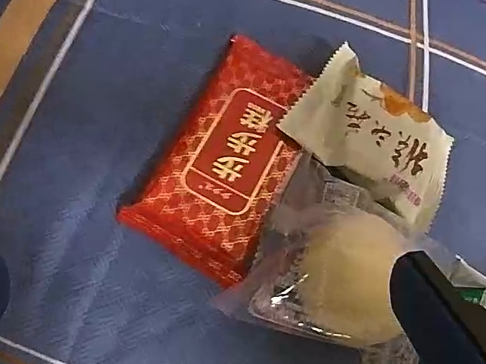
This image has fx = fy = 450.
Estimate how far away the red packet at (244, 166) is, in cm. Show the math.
Actual size ~ 5.2 cm
Edges: (182, 128), (281, 189)
Size in pixels = sqrt((281 - 182)**2 + (189 - 128)**2) = 116 px
Distance from the camera = focal length * actual size / size in pixels = 450 * 5.2 / 116 = 20.2 cm
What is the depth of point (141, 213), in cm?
19.2
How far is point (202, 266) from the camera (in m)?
0.189
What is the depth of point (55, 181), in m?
0.202
